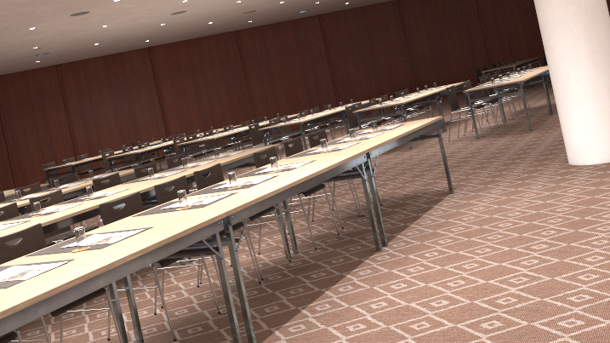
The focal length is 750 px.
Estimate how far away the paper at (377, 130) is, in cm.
804.7
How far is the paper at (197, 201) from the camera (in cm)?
505.3
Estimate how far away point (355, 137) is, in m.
7.477
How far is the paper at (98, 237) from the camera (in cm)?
423.4
